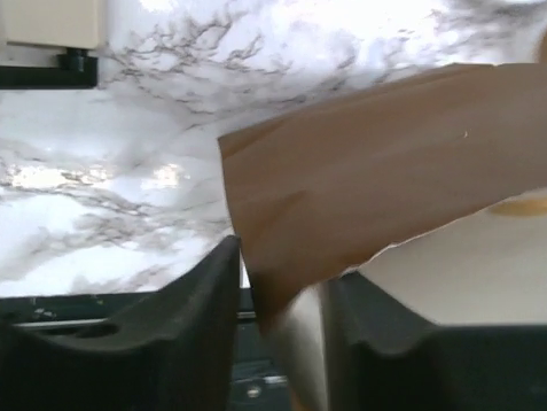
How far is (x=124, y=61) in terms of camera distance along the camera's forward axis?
13.00 inches

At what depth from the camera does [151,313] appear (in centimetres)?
8.5

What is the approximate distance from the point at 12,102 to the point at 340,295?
31.9cm

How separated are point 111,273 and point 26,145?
4.74 inches

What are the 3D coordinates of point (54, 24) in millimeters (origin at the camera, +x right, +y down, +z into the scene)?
(-140, -116, 289)

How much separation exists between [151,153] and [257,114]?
0.291ft

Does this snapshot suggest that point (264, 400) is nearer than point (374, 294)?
No

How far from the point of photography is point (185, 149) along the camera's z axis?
14.20 inches

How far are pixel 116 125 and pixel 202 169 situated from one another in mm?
73

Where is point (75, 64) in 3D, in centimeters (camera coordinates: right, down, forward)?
(-13.3, -9.5, 30.5)

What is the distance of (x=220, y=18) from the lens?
334 millimetres

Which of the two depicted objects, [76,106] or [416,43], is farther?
[416,43]

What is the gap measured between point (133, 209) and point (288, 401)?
25.3cm

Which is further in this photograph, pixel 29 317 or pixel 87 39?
pixel 29 317

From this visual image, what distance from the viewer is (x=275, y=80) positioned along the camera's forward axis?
1.172ft

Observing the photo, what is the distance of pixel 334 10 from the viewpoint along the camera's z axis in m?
0.348

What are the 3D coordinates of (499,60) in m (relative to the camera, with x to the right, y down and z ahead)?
(0.206, -0.132, 0.391)

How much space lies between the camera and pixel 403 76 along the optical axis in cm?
37.8

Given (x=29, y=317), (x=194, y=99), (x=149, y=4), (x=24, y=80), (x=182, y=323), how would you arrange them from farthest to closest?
(x=29, y=317) → (x=194, y=99) → (x=149, y=4) → (x=24, y=80) → (x=182, y=323)

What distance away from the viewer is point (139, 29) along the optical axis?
1.066 feet

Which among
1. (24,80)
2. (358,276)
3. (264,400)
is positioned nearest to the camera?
(358,276)

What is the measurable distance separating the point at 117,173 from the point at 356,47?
216 millimetres

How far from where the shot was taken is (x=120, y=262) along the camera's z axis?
0.381 meters
